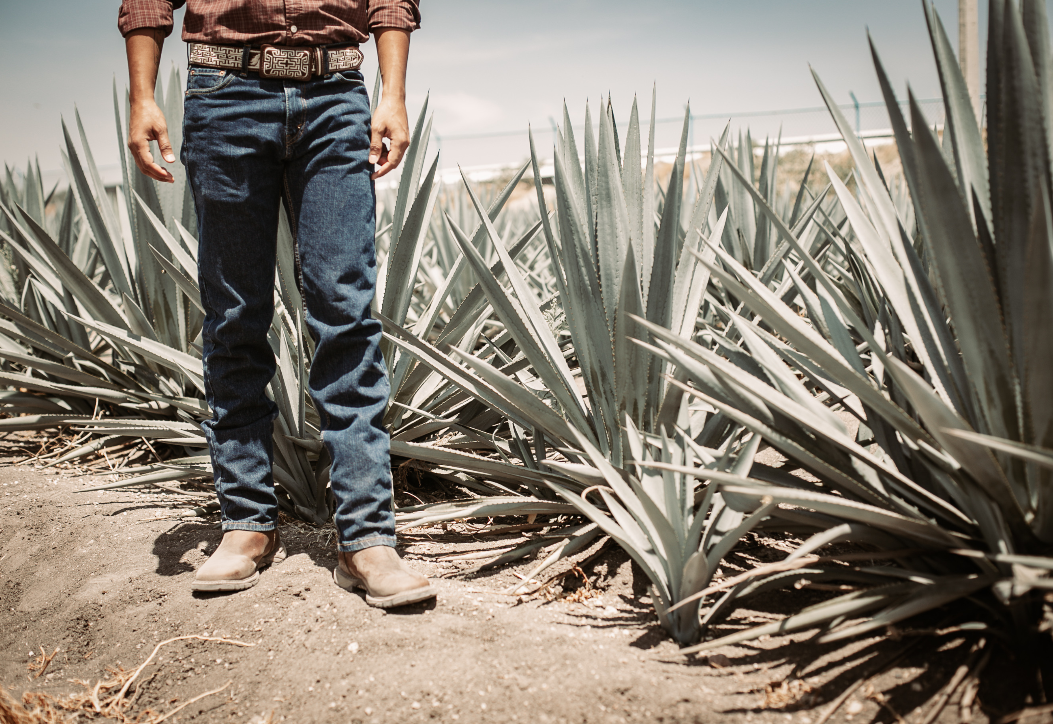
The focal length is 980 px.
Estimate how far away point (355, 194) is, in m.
2.047
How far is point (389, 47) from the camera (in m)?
2.083
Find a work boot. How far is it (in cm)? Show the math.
Pixel: (381, 578)
Edges: (339, 563), (434, 595)
Size in the image = sqrt((434 - 339)**2 + (595 - 563)**2) = 100 px
Physical size ~ 19.9 cm
Distance from the camera = focal length * physical size / size in the image = 980 * 19.9 / 100 = 195.0 cm
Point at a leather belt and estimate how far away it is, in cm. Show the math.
Pixel: (279, 60)
Edges: (189, 58), (361, 62)
Size in the image = sqrt((361 - 189)**2 + (62 - 58)**2) = 172 px
Physical size ~ 35.1 cm
Distance from the camera = focal length * physical size / size in the image = 980 * 35.1 / 172 = 200.0 cm
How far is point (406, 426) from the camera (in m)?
2.565
